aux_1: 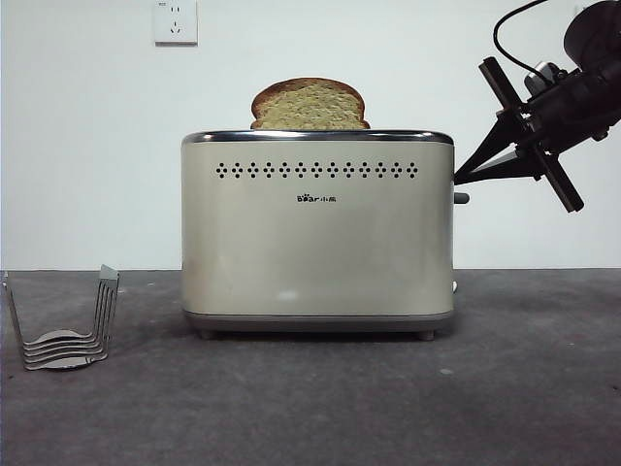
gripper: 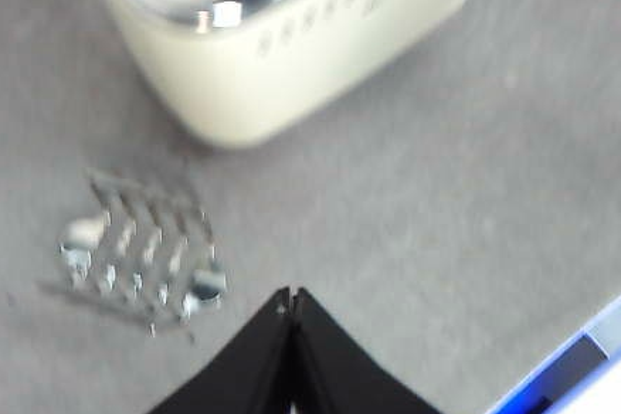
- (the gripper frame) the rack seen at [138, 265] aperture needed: 0.118 m
